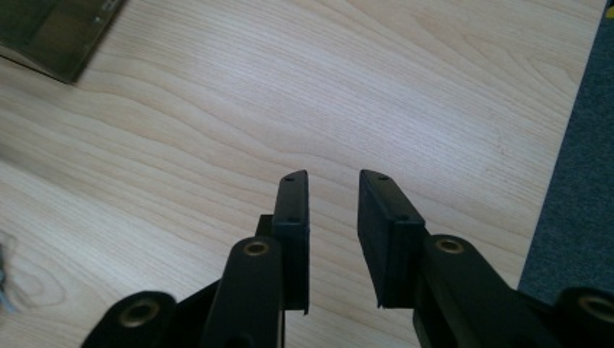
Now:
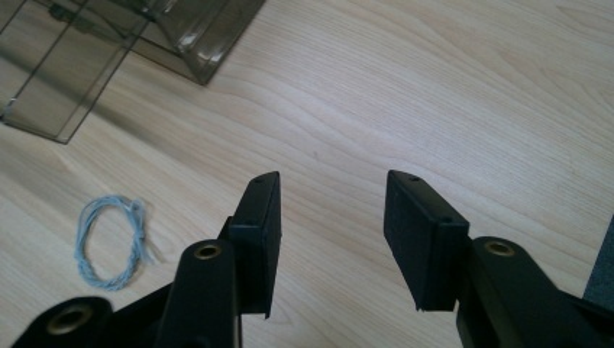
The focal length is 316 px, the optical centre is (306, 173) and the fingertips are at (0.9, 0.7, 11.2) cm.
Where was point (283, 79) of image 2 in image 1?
[168, 69]
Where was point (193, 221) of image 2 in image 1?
[66, 252]
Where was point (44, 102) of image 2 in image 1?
out of view
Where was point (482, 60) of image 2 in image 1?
[398, 29]
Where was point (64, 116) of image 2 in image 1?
out of view
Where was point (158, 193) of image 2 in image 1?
[20, 222]
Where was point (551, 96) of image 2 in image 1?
[475, 66]
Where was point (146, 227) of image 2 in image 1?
[7, 265]
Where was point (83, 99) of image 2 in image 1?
out of view
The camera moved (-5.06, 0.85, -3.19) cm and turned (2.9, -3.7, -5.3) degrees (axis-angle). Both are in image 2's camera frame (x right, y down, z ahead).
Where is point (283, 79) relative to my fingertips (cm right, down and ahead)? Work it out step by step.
Same point in image 1: (168, 69)
Lens distortion: small
Without the rotation = (168, 69) rotated by (-2.9, 3.7, 5.3) degrees = (203, 78)
Disparity in x = 203 − 283 = -80 px
Pixels from centre = 203 − 306 = -103 px
Depth = (focal length × move right − pixels from centre × move ahead) / disparity = (316 × (-5.06) − (-103) × (-3.19)) / (-80) = (-1598.96 − 328.57) / (-80) = -1927.53 / (-80) = 24.1 cm
Right of the camera = (x − centre x) × depth / focal length = (283 − 306) × 24.1 / 316 = -1.8 cm
Down from the camera = (y − centre y) × depth / focal length = (79 − 173) × 24.1 / 316 = -7.2 cm
Offset = (right, down, depth) − fingertips = (-1.8, -7.2, 24.1) − (0.9, 0.7, 11.2) = (-2.7, -7.9, 12.9) cm
Would closing now pinch that exact spot? no
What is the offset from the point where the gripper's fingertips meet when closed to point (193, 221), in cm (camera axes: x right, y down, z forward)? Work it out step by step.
Same point in image 1: (66, 252)
Lens distortion: small
Without the rotation = (66, 252) rotated by (-2.9, 3.7, 5.3) degrees = (87, 244)
Disparity in x = 87 − 193 = -106 px
Pixels from centre = 87 − 306 = -219 px
Depth = (focal length × move right − pixels from centre × move ahead) / disparity = (316 × (-5.06) − (-219) × (-3.19)) / (-106) = (-1598.96 − 698.61) / (-106) = -2297.57 / (-106) = 21.7 cm
Right of the camera = (x − centre x) × depth / focal length = (193 − 306) × 21.7 / 316 = -7.8 cm
Down from the camera = (y − centre y) × depth / focal length = (221 − 173) × 21.7 / 316 = 3.3 cm
Offset = (right, down, depth) − fingertips = (-7.8, 3.3, 21.7) − (0.9, 0.7, 11.2) = (-8.7, 2.6, 10.5) cm
Would closing now pinch that exact spot? no
